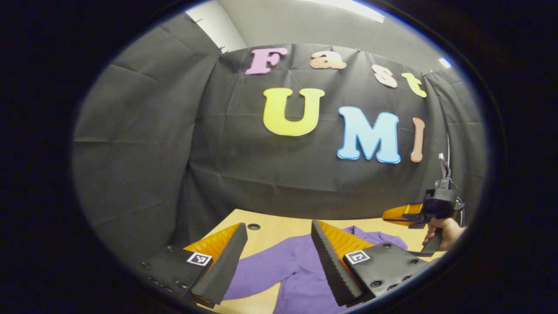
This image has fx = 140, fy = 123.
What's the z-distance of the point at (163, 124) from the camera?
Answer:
I'd estimate 595mm.
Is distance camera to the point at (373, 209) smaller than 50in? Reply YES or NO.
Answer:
YES
